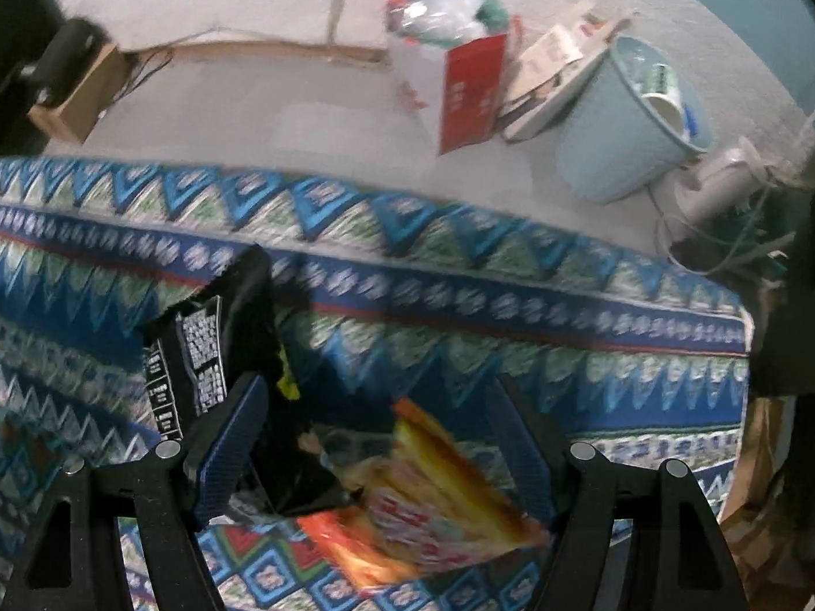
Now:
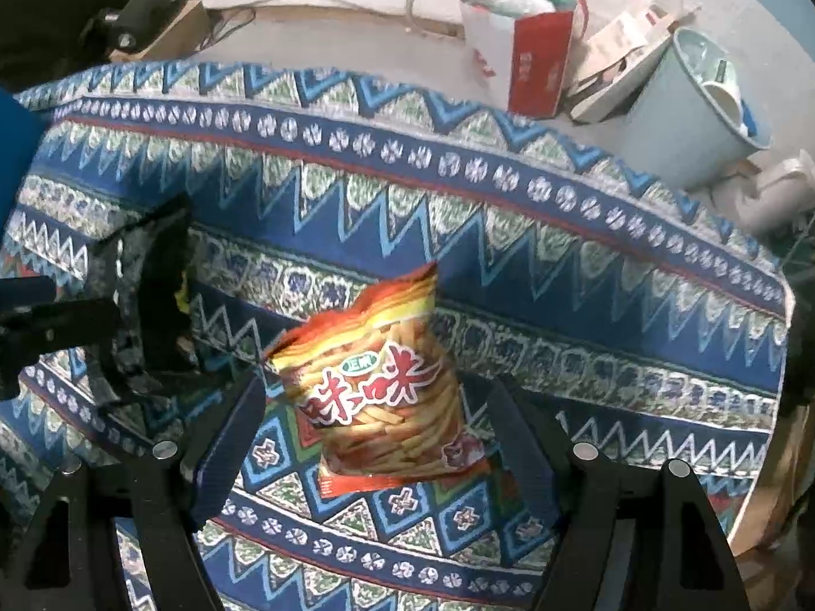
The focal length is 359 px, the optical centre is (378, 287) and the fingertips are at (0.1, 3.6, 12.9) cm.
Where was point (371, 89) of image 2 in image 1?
[311, 206]
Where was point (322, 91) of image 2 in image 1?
[254, 209]
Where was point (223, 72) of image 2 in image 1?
[138, 182]
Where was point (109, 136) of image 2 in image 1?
[28, 257]
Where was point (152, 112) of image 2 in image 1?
[68, 233]
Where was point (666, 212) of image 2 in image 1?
[631, 295]
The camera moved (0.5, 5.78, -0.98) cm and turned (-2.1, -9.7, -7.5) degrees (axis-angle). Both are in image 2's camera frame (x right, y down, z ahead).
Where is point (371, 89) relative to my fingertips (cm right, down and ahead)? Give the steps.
Match in image 1: (311, 206)
Lens distortion: too large to triangulate
Estimated depth ≈ 16.5 cm
Right of the camera ≈ -0.4 cm
Down from the camera ≈ -10.2 cm
Offset = (right, down, depth) − fingertips = (-0.4, -10.2, 16.5) − (0.1, 3.6, 12.9) = (-0.5, -13.8, 3.6) cm
Would the fingertips close on that exact spot? no
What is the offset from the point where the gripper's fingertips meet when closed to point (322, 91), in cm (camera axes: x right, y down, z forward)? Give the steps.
Match in image 1: (254, 209)
Lens distortion: too large to triangulate
Estimated depth ≈ 16.8 cm
Right of the camera ≈ -2.9 cm
Down from the camera ≈ -10.4 cm
Offset = (right, down, depth) − fingertips = (-2.9, -10.4, 16.8) − (0.1, 3.6, 12.9) = (-3.0, -14.0, 3.9) cm
Would the fingertips close on that exact spot? no
